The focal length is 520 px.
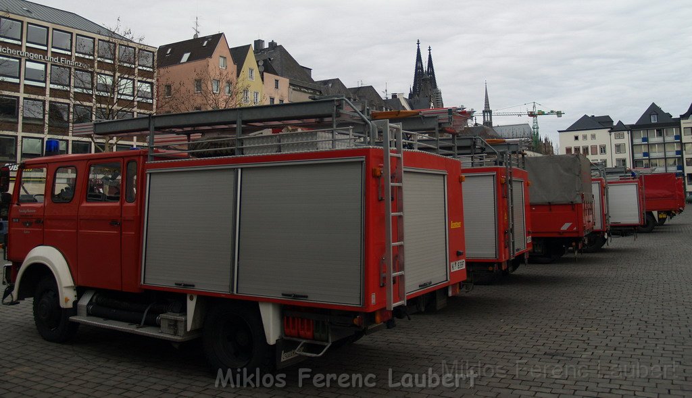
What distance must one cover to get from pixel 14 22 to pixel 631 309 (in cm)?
4564

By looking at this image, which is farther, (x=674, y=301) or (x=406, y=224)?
(x=674, y=301)

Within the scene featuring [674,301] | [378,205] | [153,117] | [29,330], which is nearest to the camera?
[378,205]

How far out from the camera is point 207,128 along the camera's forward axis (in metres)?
6.66

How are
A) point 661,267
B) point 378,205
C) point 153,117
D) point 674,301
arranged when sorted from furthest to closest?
point 661,267 → point 674,301 → point 153,117 → point 378,205

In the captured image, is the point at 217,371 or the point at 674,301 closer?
the point at 217,371

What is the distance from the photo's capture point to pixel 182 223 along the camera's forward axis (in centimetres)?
587

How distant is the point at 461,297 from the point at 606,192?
10631mm

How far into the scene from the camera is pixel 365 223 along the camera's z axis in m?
4.66

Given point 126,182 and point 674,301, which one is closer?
point 126,182

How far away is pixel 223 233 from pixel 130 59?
836 inches

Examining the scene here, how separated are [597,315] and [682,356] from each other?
2439mm

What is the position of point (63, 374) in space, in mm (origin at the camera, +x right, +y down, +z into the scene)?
(-3154, 1964, 5785)

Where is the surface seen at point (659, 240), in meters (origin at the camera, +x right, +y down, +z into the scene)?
(13.96, 1.86, 23.02)

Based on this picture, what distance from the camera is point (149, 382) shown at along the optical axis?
5.50m

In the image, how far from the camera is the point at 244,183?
5453 millimetres

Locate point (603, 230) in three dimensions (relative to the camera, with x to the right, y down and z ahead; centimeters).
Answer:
(852, 105, 1711)

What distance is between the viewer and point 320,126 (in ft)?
20.5

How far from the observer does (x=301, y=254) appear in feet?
16.3

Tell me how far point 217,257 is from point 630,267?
1329 cm

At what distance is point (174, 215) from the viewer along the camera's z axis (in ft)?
19.6

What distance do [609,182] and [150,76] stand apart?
94.1 feet

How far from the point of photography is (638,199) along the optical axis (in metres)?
20.9
